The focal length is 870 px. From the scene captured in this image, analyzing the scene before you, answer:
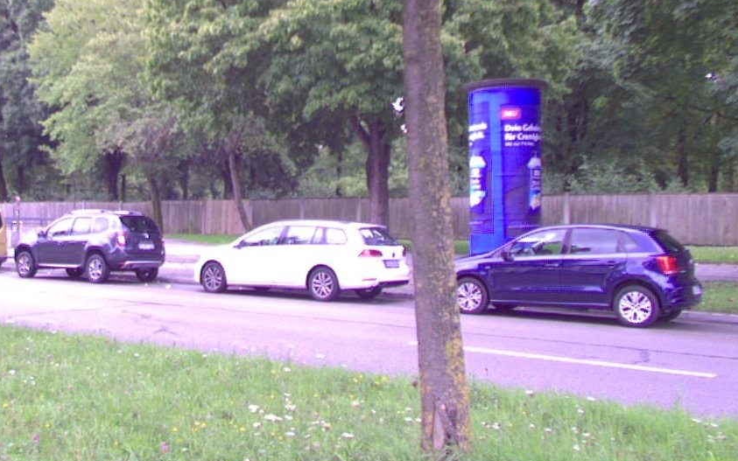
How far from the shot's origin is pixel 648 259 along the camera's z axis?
13.1 meters

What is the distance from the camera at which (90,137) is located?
3825cm

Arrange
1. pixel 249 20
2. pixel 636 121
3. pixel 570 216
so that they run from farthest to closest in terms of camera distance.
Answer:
pixel 636 121 > pixel 570 216 > pixel 249 20

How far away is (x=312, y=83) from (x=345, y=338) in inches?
475

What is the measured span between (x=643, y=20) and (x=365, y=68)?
28.8ft

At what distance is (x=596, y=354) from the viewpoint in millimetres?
9932

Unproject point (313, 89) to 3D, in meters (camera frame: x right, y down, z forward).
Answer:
(-1.49, -3.63, 22.98)

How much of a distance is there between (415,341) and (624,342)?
2559mm

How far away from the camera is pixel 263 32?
72.3ft

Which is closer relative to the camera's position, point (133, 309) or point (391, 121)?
point (133, 309)

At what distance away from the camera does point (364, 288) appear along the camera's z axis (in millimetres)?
15667

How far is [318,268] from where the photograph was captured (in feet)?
53.2

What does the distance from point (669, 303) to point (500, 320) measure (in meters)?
2.27

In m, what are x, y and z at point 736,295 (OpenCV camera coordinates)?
(5.91, 1.00, 15.61)

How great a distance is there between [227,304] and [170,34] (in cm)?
1047

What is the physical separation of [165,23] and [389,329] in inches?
568

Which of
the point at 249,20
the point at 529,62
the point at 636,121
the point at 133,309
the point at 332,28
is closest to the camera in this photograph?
the point at 133,309

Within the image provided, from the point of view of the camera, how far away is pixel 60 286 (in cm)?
1896

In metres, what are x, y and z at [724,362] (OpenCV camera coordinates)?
(3.50, 1.27, 9.57)

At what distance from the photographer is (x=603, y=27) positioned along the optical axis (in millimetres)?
17489

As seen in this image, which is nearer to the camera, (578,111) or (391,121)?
(391,121)

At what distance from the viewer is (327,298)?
1589 centimetres

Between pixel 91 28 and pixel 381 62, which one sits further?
pixel 91 28
